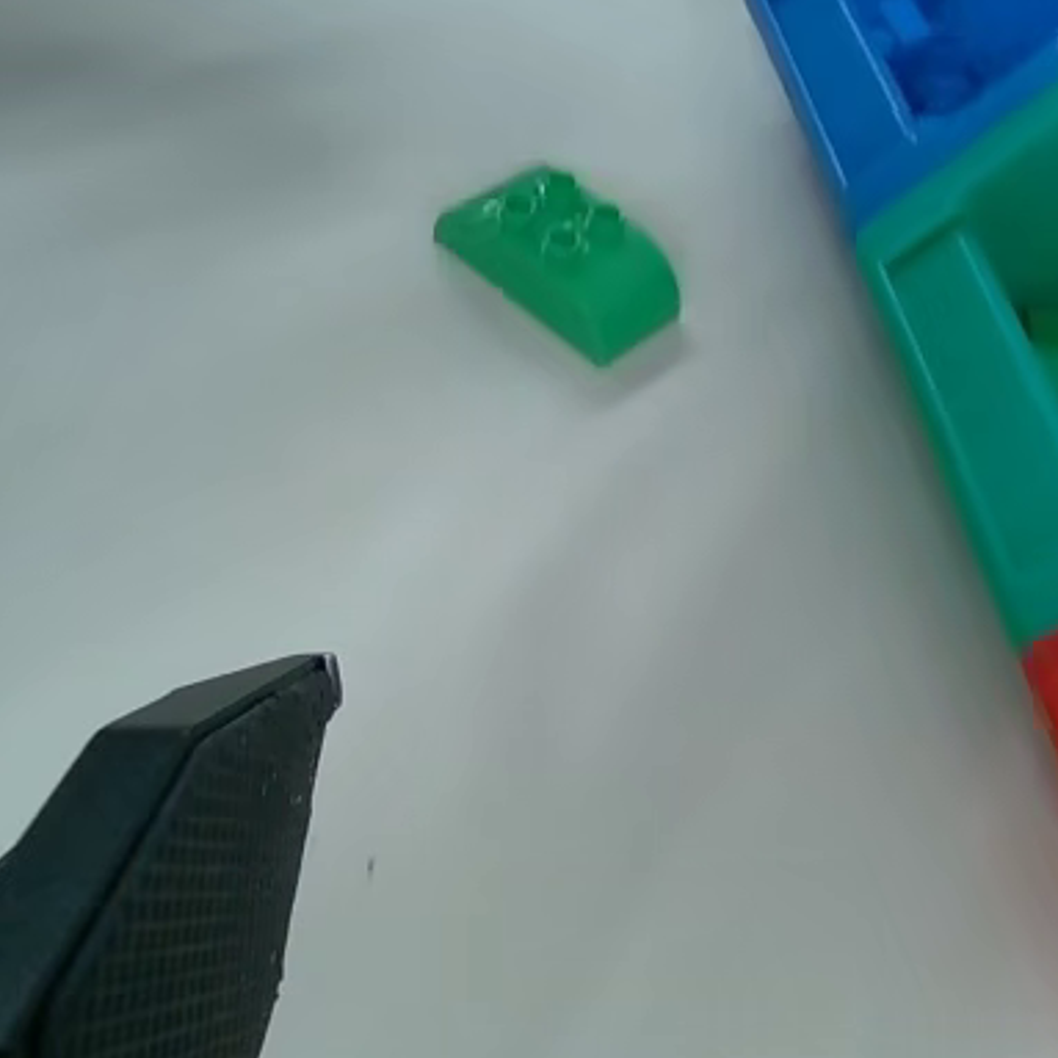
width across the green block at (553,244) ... 3.5 cm.
